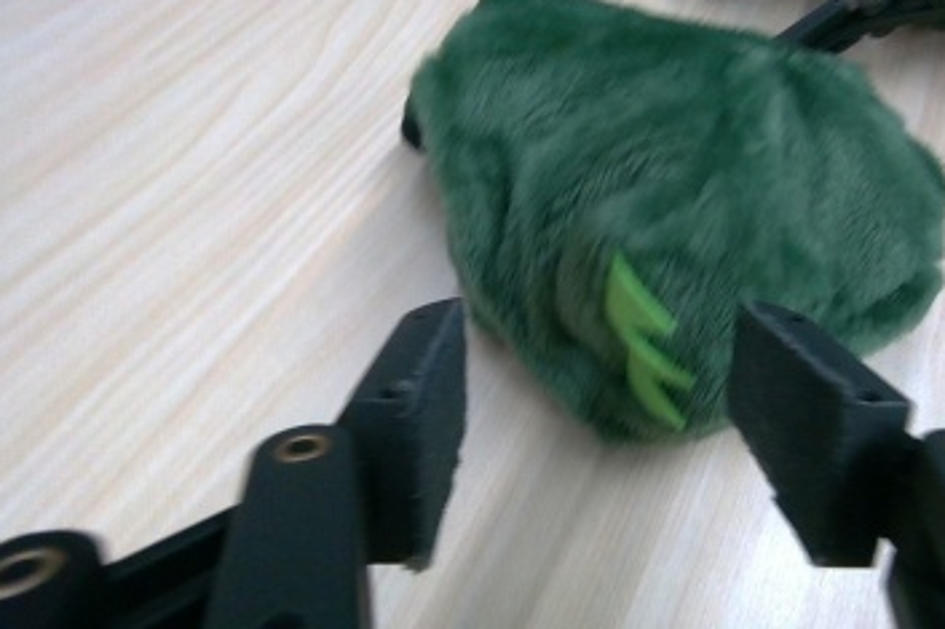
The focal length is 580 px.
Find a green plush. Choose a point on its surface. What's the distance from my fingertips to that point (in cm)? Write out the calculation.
Where the fingertips would meet: at (598, 346), depth ~ 11.4 cm
Green plush: at (683, 172), depth ~ 15.0 cm
Ahead = object depth - fingertip depth = 15.0 - 11.4 = 3.6 cm
Right of the fingertips ~ 2.5 cm
Down from the fingertips ~ -4.2 cm
Total distance = sqrt(ahead**2 + right**2 + down**2) = sqrt(3.6**2 + 2.5**2 + (-4.2)**2) = 6.1 cm
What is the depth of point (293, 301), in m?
0.194
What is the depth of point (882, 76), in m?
0.267
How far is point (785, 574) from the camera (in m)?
0.156
